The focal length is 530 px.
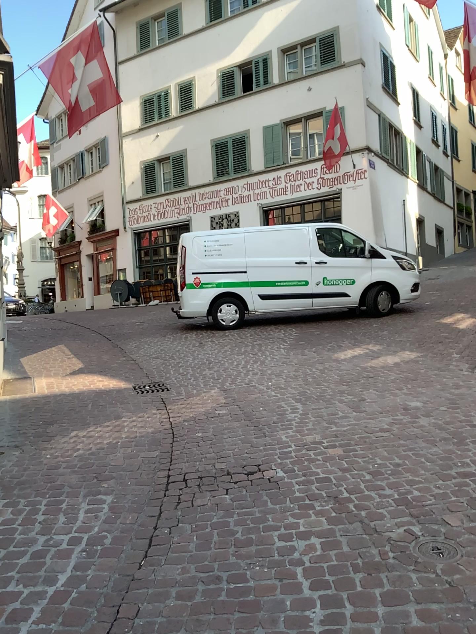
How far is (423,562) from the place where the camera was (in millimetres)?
2172

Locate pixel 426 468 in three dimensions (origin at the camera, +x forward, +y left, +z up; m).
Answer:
(3.08, -1.10, -0.90)

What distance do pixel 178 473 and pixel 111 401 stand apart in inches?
72.5

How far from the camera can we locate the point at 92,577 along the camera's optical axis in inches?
90.2

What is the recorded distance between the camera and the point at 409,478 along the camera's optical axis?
2965mm

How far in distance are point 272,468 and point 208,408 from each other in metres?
1.49

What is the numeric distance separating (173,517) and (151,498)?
30 centimetres

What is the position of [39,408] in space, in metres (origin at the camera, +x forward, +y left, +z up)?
(4.71, 1.79, -0.84)

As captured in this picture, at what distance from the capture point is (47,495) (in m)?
3.09

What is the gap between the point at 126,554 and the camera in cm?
244

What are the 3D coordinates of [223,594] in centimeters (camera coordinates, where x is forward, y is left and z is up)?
(209, 6, -111)

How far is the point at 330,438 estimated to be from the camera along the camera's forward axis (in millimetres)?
3713

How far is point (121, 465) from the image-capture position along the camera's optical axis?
3490 mm

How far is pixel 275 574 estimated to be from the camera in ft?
7.18

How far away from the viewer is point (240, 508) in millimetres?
2809

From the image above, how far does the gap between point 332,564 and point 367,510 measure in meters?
0.50

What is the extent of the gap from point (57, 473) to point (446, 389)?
327 cm
